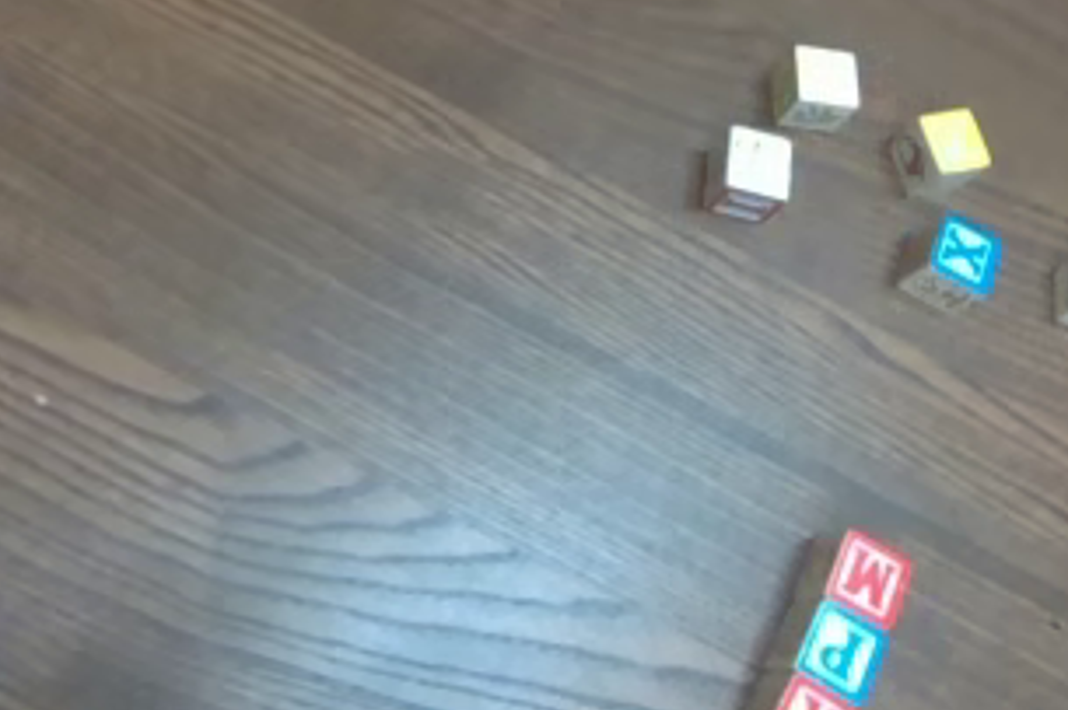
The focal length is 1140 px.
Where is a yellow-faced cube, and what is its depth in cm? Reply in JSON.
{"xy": [936, 152], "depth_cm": 52.8}
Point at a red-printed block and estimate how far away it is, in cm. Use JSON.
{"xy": [866, 582], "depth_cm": 44.5}
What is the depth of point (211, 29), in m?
0.490
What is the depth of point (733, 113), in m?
0.543
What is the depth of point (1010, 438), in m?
0.517
